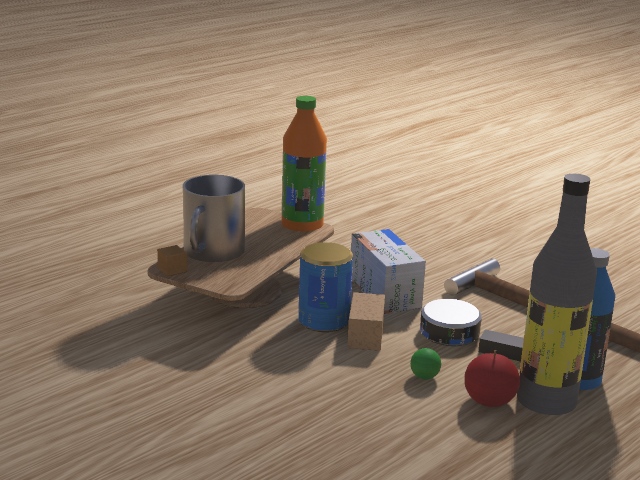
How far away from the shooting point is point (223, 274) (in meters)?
1.510

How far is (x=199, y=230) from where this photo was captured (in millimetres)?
1530

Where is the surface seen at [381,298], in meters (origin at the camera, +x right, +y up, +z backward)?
(0.087, -0.083, -1.519)

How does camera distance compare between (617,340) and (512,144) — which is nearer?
(617,340)

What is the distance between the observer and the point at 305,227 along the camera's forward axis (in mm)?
1658

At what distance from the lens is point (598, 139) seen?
2376 mm

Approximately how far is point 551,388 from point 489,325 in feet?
0.784

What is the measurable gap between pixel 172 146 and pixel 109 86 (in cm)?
48.5

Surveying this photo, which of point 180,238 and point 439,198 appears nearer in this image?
point 180,238

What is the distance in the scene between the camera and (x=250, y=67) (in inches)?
112.00

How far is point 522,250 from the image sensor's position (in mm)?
1804

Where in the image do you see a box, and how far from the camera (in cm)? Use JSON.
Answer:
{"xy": [388, 269], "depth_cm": 154.6}

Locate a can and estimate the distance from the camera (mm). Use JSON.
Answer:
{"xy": [325, 286], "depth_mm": 1484}

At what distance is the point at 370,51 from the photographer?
3.053 metres

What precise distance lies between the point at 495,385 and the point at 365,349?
0.222 m

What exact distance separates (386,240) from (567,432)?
0.446 m

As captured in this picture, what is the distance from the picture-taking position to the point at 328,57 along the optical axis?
2.973m

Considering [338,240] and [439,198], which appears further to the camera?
[439,198]

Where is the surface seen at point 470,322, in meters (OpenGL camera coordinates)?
(0.208, -0.114, -1.485)
